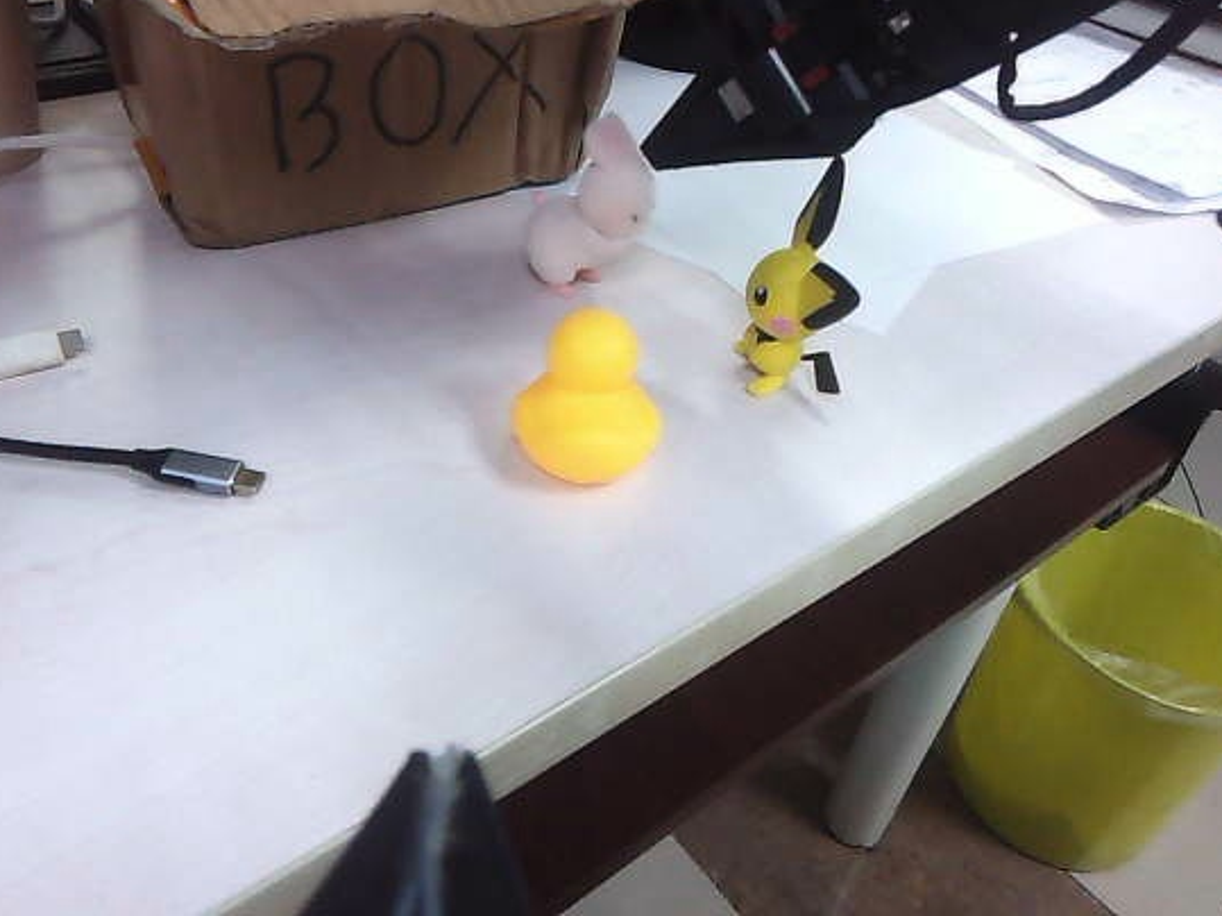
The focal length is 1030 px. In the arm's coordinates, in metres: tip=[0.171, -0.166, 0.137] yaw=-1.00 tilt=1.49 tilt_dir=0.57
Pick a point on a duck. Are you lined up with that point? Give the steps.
Duck: pixel (586, 422)
Where the gripper would land if it went straight down: below the picture
Error right in the picture ~ 0.024 m
Error up in the picture ~ 0.181 m
Picture right, in the arm's axes = (cos(yaw), sin(yaw)) = (cos(-1.00), sin(-1.00)) = (0.540, -0.841)
Picture up, in the arm's axes = (-sin(yaw), cos(yaw)) = (0.841, 0.540)
Move = error right * picture right + error up * picture up = 0.024 * (0.540, -0.841) + 0.181 * (0.841, 0.540) = (0.165, 0.078) m
Goal = tip + move = (0.171, -0.166) + (0.165, 0.078) = (0.336, -0.088) m
Length of the move = sqrt(0.165**2 + 0.078**2) = 0.183 m
Lined up (within 0.02 m)? 0.183 >= 0.02, so no
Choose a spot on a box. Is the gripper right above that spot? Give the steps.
Box: pixel (363, 21)
Where the gripper would land if it went straight down: below the picture
Error right in the picture ~ -0.047 m
Error up in the picture ~ 0.240 m
Picture right, in the arm's axes = (cos(yaw), sin(yaw)) = (cos(-1.00), sin(-1.00)) = (0.540, -0.841)
Picture up, in the arm's axes = (-sin(yaw), cos(yaw)) = (0.841, 0.540)
Move = error right * picture right + error up * picture up = -0.047 * (0.540, -0.841) + 0.240 * (0.841, 0.540) = (0.176, 0.169) m
Goal = tip + move = (0.171, -0.166) + (0.176, 0.169) = (0.347, 0.003) m
Length of the move = sqrt(0.176**2 + 0.169**2) = 0.244 m
Lined up (within 0.02 m)? 0.244 >= 0.02, so no
